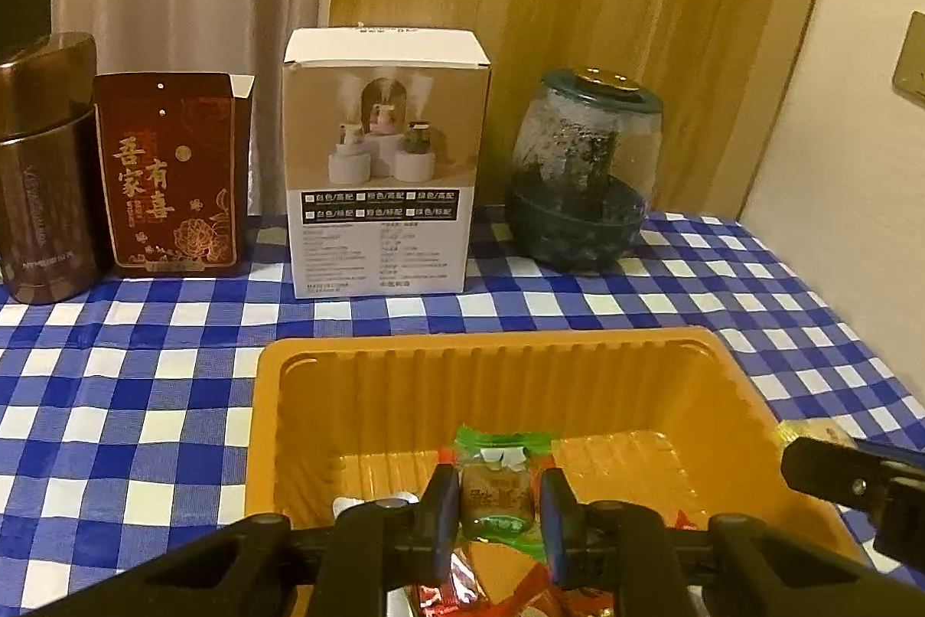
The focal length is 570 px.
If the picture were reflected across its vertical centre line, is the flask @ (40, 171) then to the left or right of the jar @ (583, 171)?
Right

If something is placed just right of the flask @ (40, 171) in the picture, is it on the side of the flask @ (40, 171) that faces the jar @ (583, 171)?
Yes

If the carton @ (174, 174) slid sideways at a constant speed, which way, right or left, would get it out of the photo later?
Right

